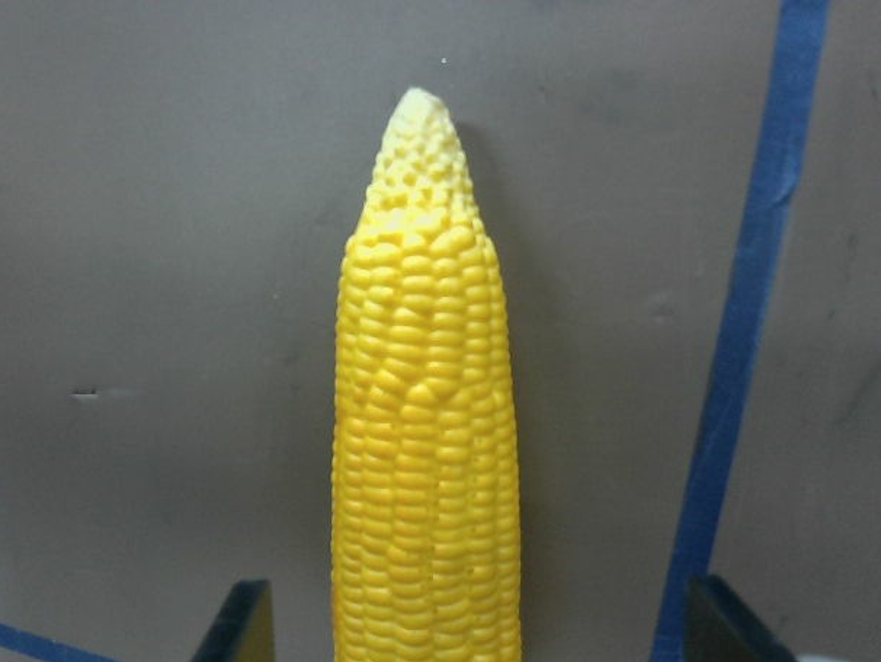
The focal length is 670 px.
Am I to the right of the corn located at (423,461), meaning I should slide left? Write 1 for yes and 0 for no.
1
